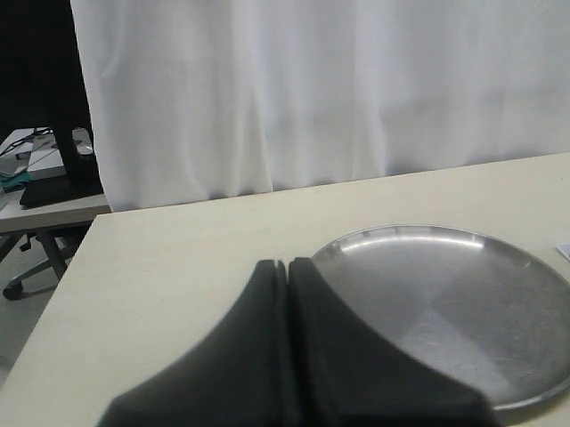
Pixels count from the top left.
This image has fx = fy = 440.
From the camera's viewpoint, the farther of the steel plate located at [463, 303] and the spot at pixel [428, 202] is the spot at pixel [428, 202].
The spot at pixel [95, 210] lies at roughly 0.821m from the camera.
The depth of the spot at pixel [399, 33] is 0.620m.
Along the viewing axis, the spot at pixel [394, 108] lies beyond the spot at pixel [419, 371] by 0.609m.
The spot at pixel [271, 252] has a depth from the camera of 0.541m.
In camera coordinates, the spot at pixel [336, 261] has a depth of 0.495m.
